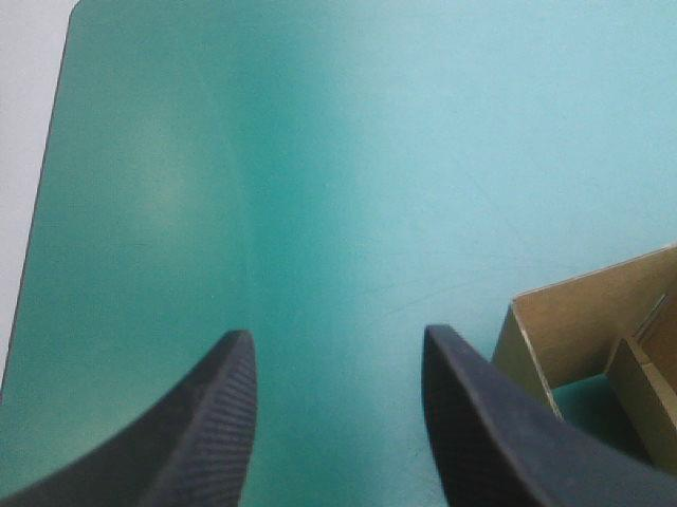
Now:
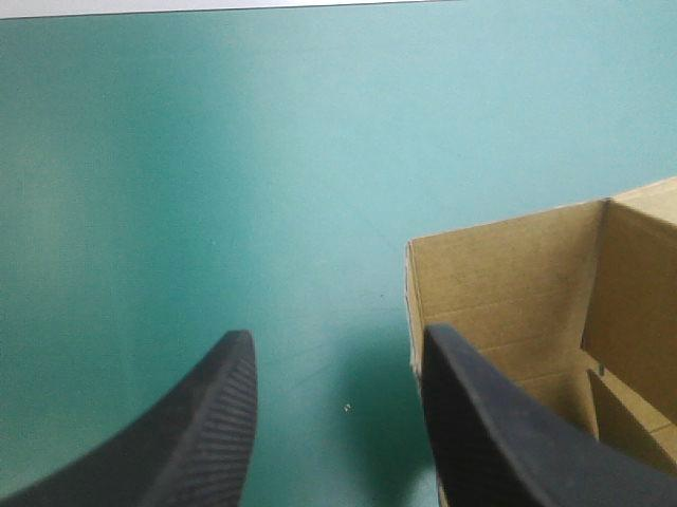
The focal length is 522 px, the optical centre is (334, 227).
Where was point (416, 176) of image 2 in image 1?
[517, 133]
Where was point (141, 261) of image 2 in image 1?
[262, 194]
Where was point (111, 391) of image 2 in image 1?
[234, 297]
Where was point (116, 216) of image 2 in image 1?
[244, 155]
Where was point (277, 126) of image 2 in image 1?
[387, 82]
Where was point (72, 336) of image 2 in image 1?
[205, 250]
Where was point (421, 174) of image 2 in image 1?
[522, 131]
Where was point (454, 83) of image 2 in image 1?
[564, 45]
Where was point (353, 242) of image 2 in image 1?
[450, 190]
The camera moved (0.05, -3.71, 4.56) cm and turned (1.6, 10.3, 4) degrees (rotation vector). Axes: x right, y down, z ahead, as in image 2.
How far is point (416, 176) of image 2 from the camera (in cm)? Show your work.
Same point in image 1: (517, 133)
Lens distortion: small
Corrected for the turn = (517, 133) rotated by (-1.6, -10.3, -4) degrees = (410, 143)
Parallax in y = 143 − 176 = -33 px
Pixels from centre = 143 − 227 = -84 px
Depth = (focal length × move down − pixels from centre × move ahead) ÷ parallax = (522 × (-3.71) − (-84) × 4.56) ÷ (-33) = (-1936.62 − (-383.04)) ÷ (-33) = -1553.58 ÷ (-33) = 47.1 cm
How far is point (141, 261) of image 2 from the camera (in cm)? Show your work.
Same point in image 1: (262, 194)
Lens distortion: small
Corrected for the turn = (262, 194) rotated by (-1.6, -10.3, -4) degrees = (161, 216)
Parallax in y = 216 − 261 = -45 px
Pixels from centre = 216 − 227 = -11 px
Depth = (focal length × move down − pixels from centre × move ahead) ÷ parallax = (522 × (-3.71) − (-11) × 4.56) ÷ (-45) = (-1936.62 − (-50.16)) ÷ (-45) = -1886.46 ÷ (-45) = 41.9 cm
